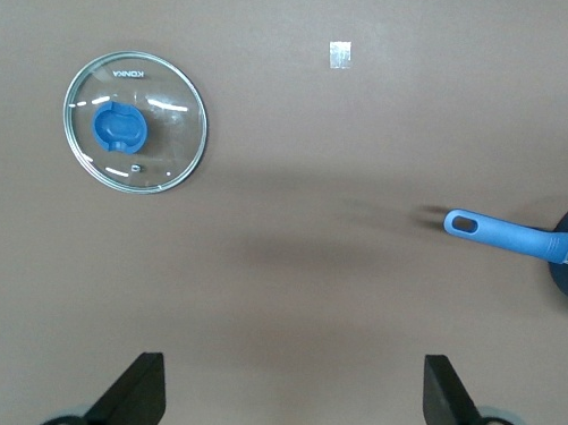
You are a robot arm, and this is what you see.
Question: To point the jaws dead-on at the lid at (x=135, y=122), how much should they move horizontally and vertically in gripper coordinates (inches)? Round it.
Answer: To center the lid at (x=135, y=122) on the tool axis, the gripper moves 8 in left and 5 in up.

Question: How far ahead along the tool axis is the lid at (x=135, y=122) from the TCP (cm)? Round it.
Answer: 33 cm from the fingertips.

